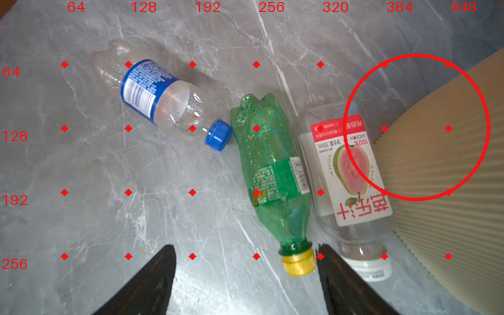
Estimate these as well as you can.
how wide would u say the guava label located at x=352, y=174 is about 50 mm
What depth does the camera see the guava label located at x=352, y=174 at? about 163 mm
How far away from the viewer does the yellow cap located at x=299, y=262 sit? about 153 mm
